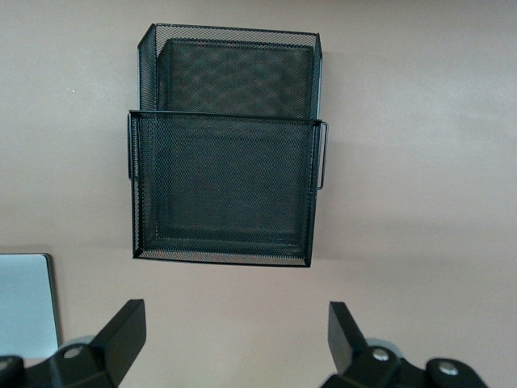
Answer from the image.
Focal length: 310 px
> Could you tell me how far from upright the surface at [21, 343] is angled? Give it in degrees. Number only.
89
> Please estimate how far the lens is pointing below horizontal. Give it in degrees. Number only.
81
